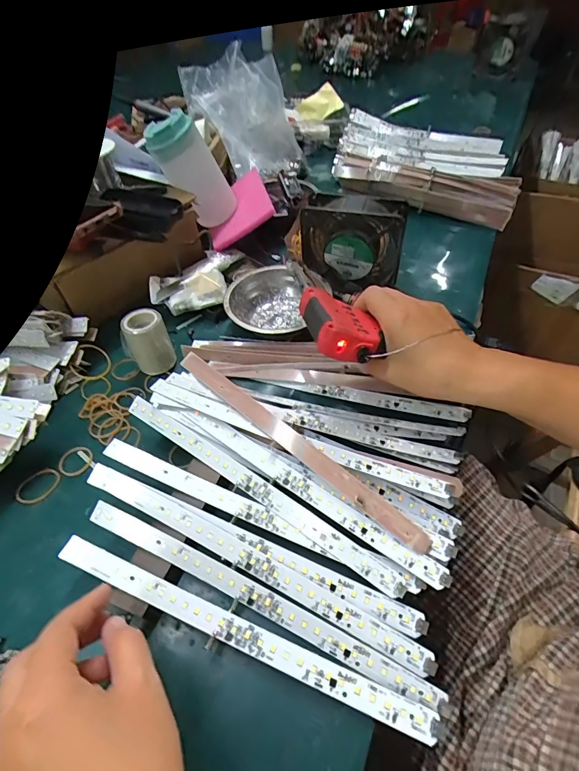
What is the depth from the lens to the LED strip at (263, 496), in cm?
34.7
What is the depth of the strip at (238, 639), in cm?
28.3
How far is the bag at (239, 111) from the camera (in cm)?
72.4
